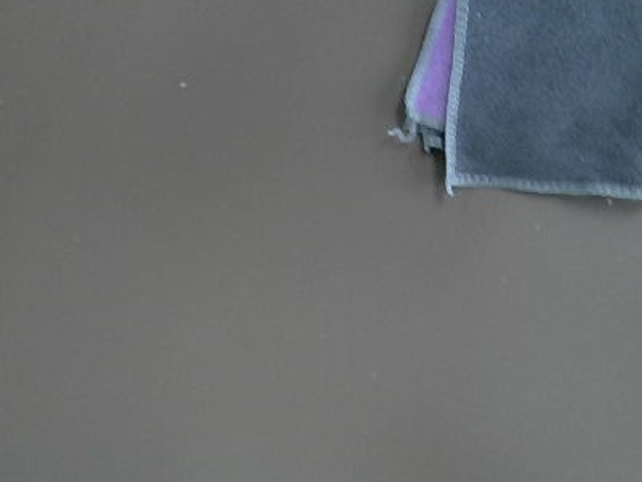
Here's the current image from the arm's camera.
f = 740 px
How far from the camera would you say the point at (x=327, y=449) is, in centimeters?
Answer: Around 37.8cm.
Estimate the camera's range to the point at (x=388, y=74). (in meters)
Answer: That's 0.382m.
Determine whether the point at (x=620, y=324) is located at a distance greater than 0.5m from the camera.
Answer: Nope.
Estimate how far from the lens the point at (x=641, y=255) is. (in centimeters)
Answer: That's 36.0cm.
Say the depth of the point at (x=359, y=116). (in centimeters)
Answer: 38.4cm or so.
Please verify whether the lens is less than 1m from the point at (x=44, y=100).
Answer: Yep.
